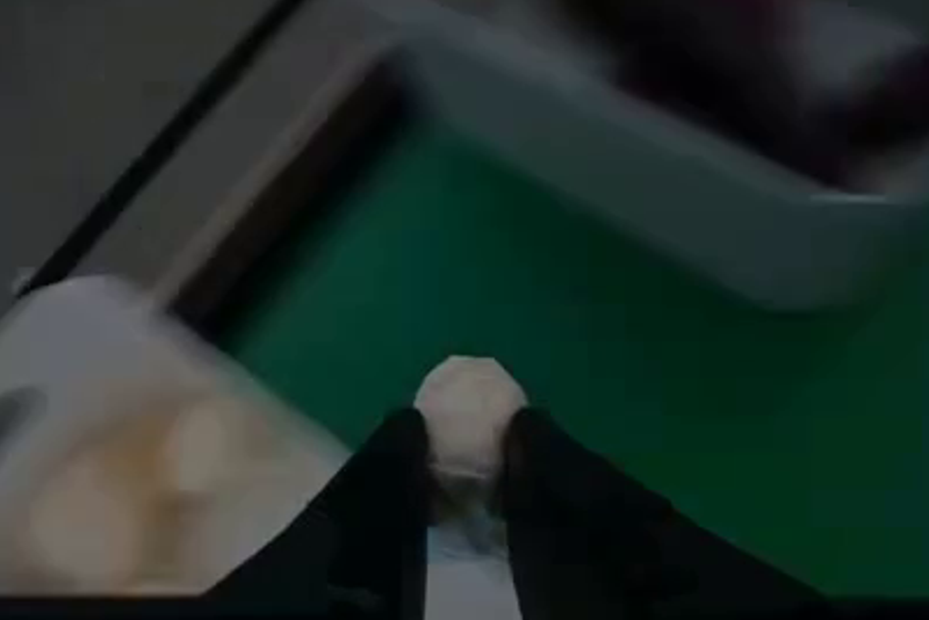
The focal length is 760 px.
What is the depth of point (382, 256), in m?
0.295
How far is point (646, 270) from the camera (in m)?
0.264
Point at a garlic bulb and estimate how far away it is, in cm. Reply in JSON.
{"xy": [470, 412], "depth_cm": 10.3}
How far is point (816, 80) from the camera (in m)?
0.260
